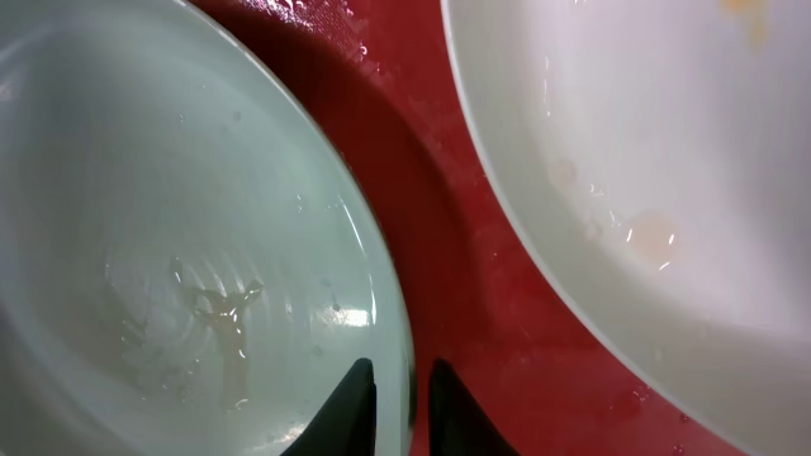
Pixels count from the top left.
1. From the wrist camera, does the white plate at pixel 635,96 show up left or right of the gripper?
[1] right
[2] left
1
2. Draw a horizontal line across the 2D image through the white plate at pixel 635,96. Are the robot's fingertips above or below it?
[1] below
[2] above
1
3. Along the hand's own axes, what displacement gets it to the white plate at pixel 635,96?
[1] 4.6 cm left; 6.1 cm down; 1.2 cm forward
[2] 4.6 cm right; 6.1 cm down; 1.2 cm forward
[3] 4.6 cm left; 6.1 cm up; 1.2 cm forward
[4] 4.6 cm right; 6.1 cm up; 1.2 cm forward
4
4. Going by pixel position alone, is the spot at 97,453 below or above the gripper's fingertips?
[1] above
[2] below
2
